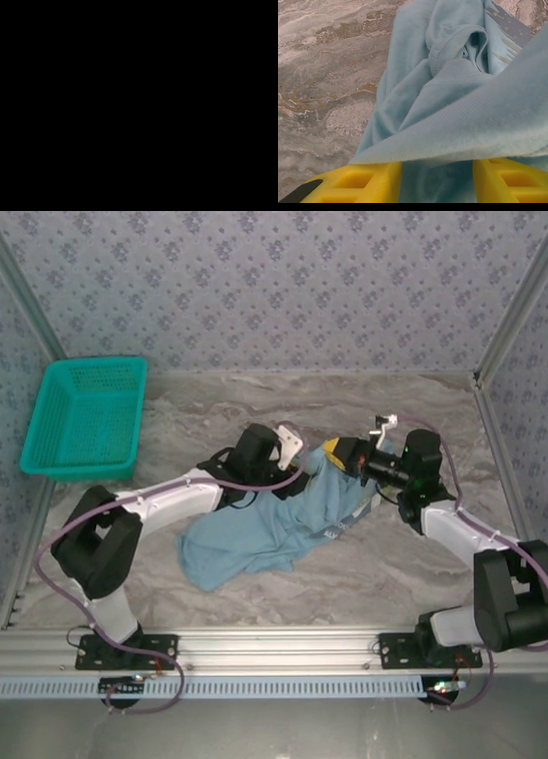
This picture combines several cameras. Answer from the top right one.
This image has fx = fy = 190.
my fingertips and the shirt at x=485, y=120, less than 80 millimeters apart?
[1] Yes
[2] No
[1]
